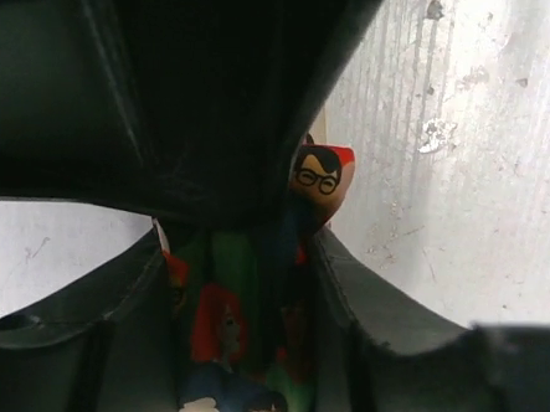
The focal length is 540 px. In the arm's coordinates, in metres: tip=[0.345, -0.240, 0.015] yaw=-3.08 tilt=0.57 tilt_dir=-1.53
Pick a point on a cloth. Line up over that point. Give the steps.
Cloth: pixel (237, 271)
Where the gripper would land: (248, 224)
Error right in the picture ~ -0.001 m
Error up in the picture ~ 0.007 m, after correcting for the viewing angle (in raw pixels, the point is below the landing spot)
Picture right, in the arm's axes = (cos(yaw), sin(yaw)) = (cos(-3.08), sin(-3.08)) = (-0.998, -0.062)
Picture up, in the arm's axes = (-sin(yaw), cos(yaw)) = (0.062, -0.998)
Move = error right * picture right + error up * picture up = -0.001 * (-0.998, -0.062) + 0.007 * (0.062, -0.998) = (0.001, -0.007) m
New position = tip + move = (0.345, -0.240) + (0.001, -0.007) = (0.346, -0.247) m
Length of the move = sqrt(0.001**2 + (-0.007)**2) = 0.007 m
Lined up before moving (within 0.02 m)? 0.007 < 0.02, so yes
